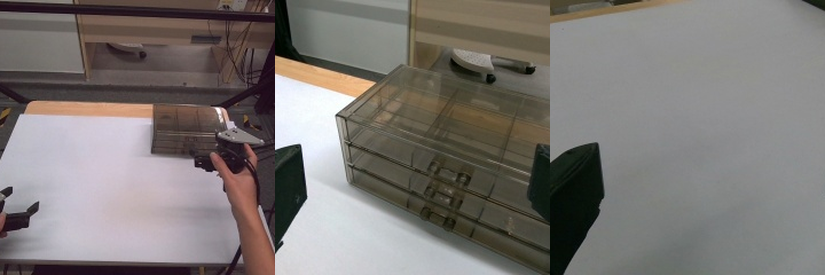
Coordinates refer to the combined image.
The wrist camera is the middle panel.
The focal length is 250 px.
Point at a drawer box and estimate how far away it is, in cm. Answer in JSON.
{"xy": [472, 172], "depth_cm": 19.7}
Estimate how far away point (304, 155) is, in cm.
34.0
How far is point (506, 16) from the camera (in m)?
1.15
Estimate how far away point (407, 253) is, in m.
0.24
